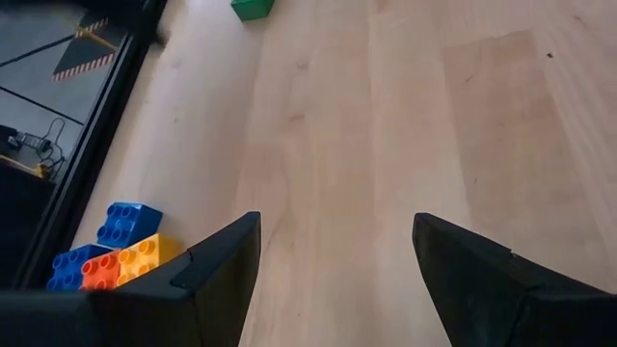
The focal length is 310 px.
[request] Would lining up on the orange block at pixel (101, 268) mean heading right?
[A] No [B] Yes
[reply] [A] No
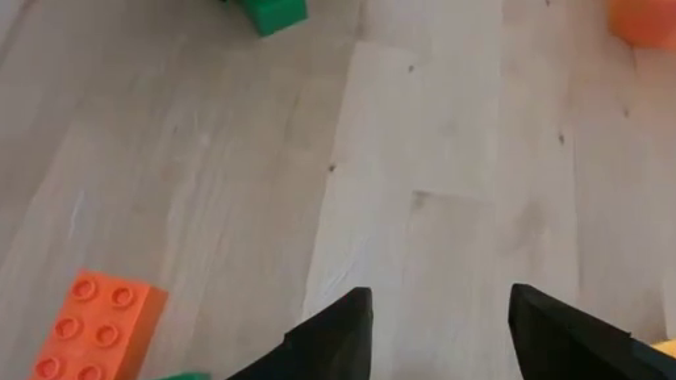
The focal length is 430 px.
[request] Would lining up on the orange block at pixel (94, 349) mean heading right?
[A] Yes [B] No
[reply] [B] No
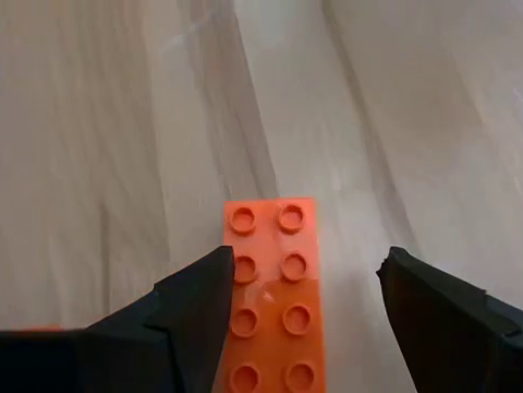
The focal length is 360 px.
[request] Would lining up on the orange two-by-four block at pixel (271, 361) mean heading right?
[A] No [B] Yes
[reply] [A] No
